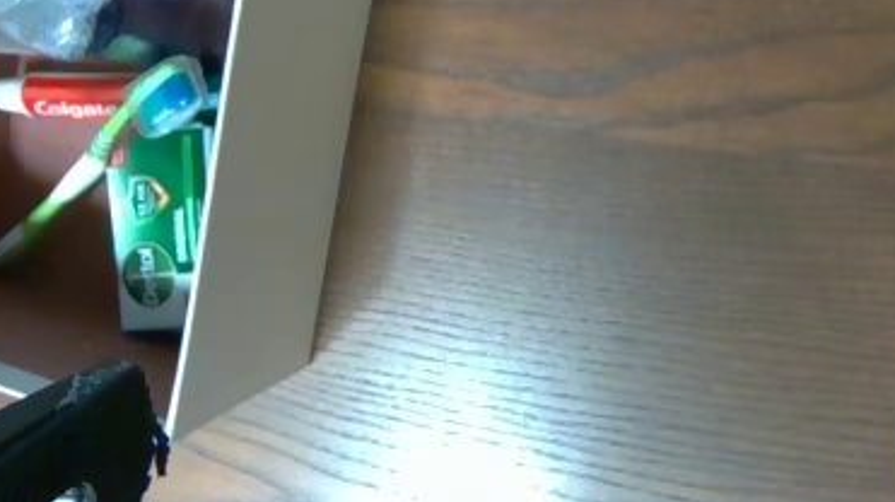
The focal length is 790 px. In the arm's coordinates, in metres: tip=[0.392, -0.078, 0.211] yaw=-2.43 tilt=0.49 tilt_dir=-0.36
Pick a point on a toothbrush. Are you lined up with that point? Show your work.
Toothbrush: pixel (165, 100)
Spot straight below the gripper: (661, 234)
Error right in the picture ≈ -0.192 m
Error up in the picture ≈ 0.052 m
Picture right, in the arm's axes = (cos(yaw), sin(yaw)) = (cos(-2.43), sin(-2.43)) = (-0.757, -0.653)
Picture up, in the arm's axes = (-sin(yaw), cos(yaw)) = (0.653, -0.757)
Move = error right * picture right + error up * picture up = -0.192 * (-0.757, -0.653) + 0.052 * (0.653, -0.757) = (0.179, 0.086) m
Goal = tip + move = (0.392, -0.078) + (0.179, 0.086) = (0.571, 0.008) m
Length of the move = sqrt(0.179^2 + 0.086^2) = 0.199 m
Lined up (within 0.02 m)? 0.199 >= 0.02, so no
